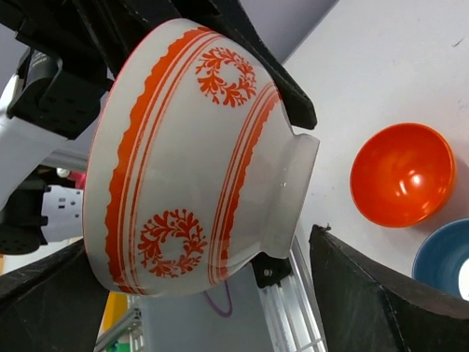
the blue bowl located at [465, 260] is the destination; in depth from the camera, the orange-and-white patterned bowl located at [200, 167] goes farther
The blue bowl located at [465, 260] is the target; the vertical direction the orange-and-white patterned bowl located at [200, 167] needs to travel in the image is down.
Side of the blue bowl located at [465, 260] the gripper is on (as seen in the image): left
